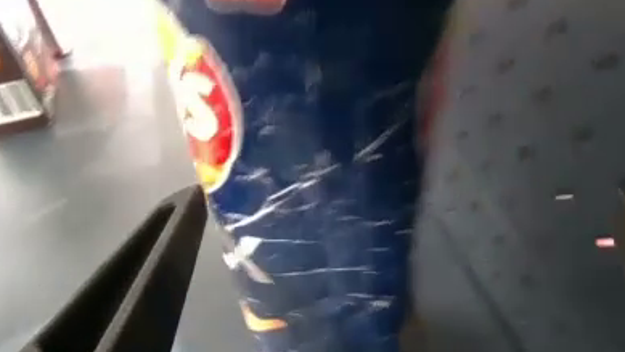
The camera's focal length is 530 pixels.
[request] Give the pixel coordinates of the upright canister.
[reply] <320, 253>
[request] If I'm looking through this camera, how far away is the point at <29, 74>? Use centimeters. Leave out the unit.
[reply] 40.9
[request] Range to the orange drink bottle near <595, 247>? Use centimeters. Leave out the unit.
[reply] not in this picture
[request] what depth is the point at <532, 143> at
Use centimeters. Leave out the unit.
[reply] 21.5
